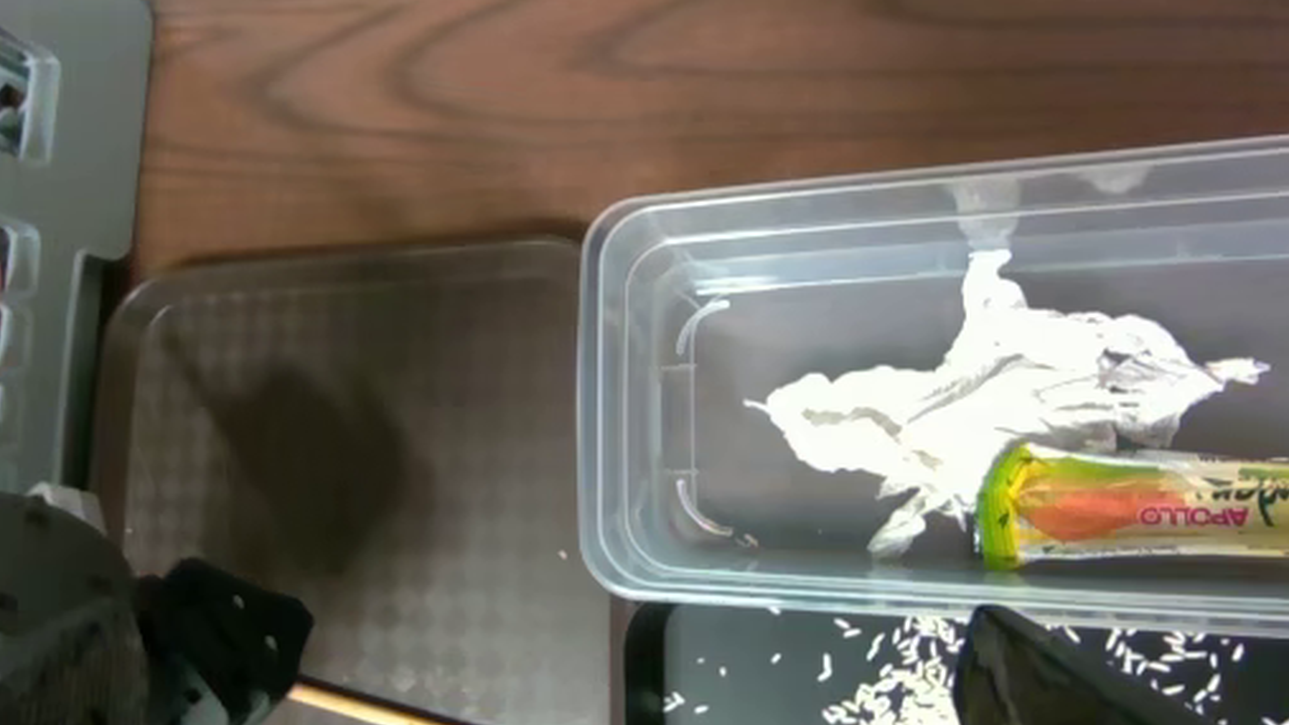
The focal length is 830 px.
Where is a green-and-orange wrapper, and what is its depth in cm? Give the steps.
Location: (1074, 504)
Edges: (1168, 454), (1168, 555)
Span in the image = 555 − 454 = 101 px
Physical span ≈ 3.4 cm
Distance from the camera = focal length × physical span / span in the image = 830 × 3.4 / 101 = 27.9 cm
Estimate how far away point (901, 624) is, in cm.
32.6
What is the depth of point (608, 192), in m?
0.392
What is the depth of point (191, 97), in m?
0.481
